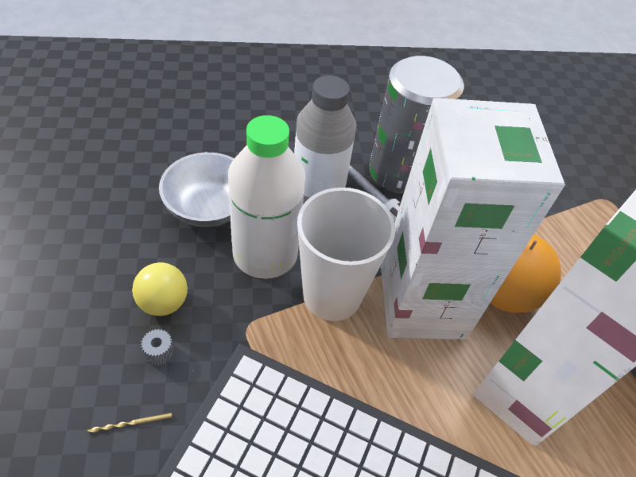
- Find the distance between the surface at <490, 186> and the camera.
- 32.6 centimetres
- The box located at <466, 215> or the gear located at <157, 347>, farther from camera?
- The gear
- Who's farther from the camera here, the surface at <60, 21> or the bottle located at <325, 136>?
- The surface at <60, 21>
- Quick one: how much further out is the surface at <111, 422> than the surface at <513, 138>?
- 6.9 centimetres
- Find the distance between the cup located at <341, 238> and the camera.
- 47.4 centimetres
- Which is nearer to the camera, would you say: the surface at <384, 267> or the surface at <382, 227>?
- The surface at <382, 227>
